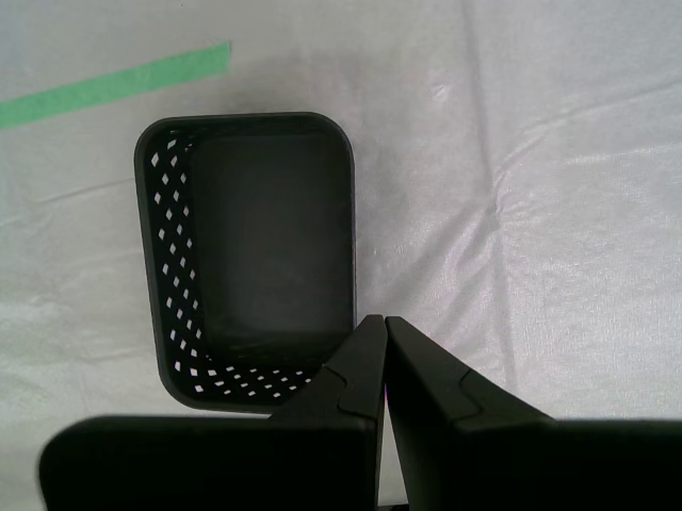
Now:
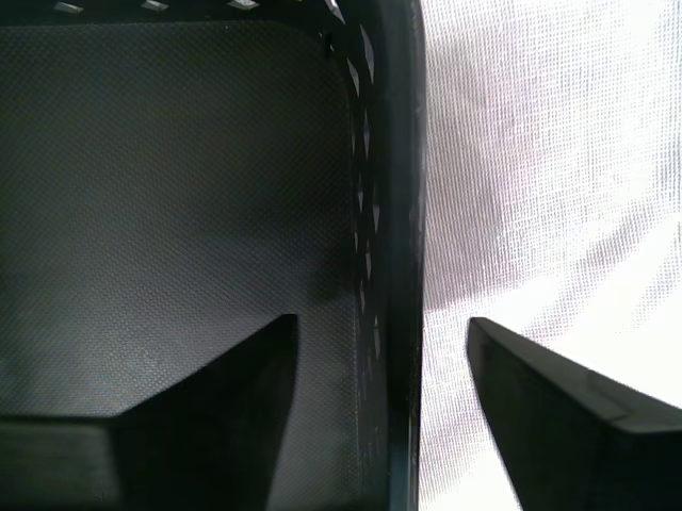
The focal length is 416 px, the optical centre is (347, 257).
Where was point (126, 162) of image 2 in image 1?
[271, 182]
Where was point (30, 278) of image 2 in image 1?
[232, 224]
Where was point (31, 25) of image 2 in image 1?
[247, 137]
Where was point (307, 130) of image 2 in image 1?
[336, 172]
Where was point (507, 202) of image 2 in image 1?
[412, 200]
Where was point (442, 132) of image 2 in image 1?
[386, 173]
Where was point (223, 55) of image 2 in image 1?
[308, 146]
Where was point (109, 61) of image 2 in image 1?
[269, 148]
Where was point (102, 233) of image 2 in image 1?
[260, 208]
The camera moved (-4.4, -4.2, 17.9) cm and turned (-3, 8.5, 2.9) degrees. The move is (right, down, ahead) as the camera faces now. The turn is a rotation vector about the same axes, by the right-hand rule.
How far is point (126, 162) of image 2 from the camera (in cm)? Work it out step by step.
In image 1: (271, 182)
Lens distortion: small
Without the rotation = (271, 182) rotated by (3, -8.5, -2.9) degrees = (199, 162)
Shift in x = 199 − 126 = 73 px
Pixels from centre = 199 − 347 = -148 px
Depth = (focal length × move right − pixels from centre × move ahead) ÷ shift = (416 × (-4.4) − (-148) × 17.9) ÷ 73 = (-1830.4 − (-2649.2)) ÷ 73 = 818.8 ÷ 73 = 11.2 cm
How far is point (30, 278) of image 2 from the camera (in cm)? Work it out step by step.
In image 1: (232, 224)
Lens distortion: small
Without the rotation = (232, 224) rotated by (3, -8.5, -2.9) degrees = (159, 207)
Shift in x = 159 − 30 = 129 px
Pixels from centre = 159 − 347 = -188 px
Depth = (focal length × move right − pixels from centre × move ahead) ÷ shift = (416 × (-4.4) − (-188) × 17.9) ÷ 129 = (-1830.4 − (-3365.2)) ÷ 129 = 1534.8 ÷ 129 = 11.9 cm
